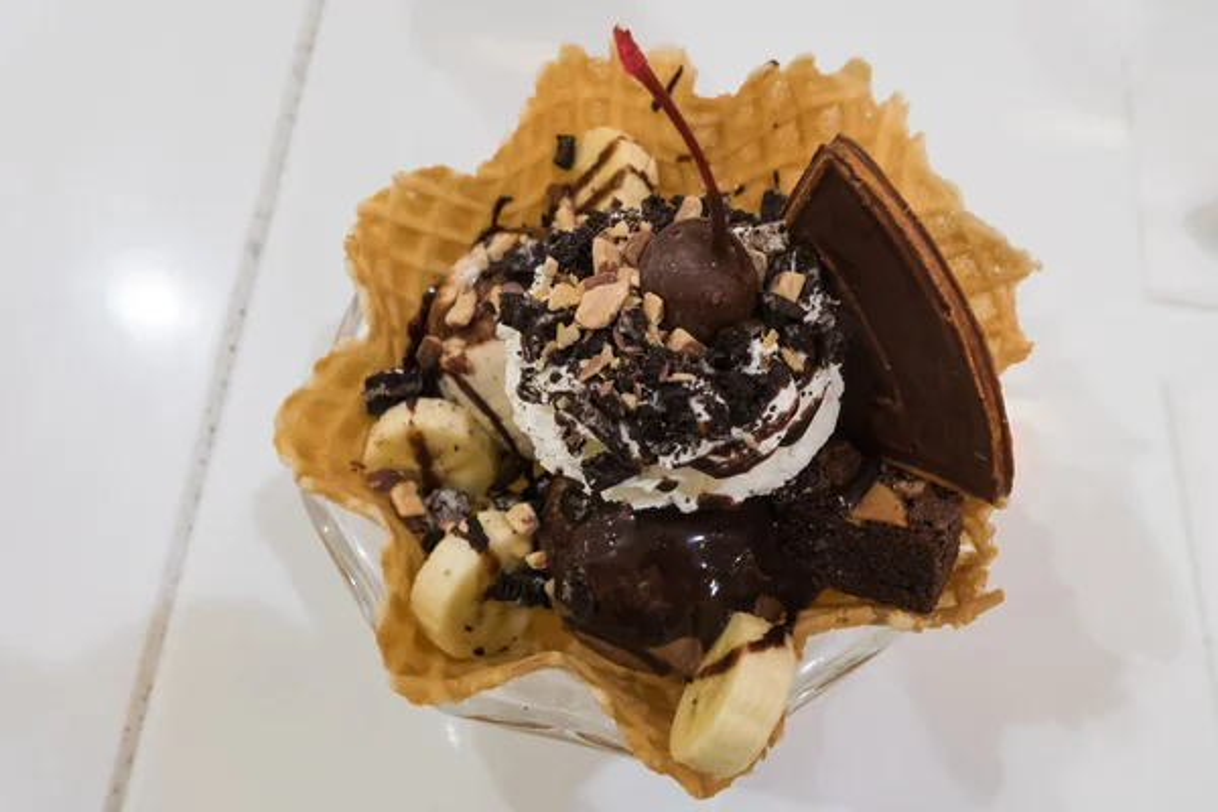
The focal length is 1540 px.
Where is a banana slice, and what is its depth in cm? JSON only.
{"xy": [735, 699], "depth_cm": 28.8}
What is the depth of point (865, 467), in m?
0.312
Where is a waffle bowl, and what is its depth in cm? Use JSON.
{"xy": [514, 199], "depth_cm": 36.8}
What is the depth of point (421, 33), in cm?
42.8
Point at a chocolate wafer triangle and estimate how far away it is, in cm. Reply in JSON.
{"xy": [904, 327], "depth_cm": 28.8}
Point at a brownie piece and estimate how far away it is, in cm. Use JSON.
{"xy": [873, 543], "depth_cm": 30.5}
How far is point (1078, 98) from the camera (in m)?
0.409
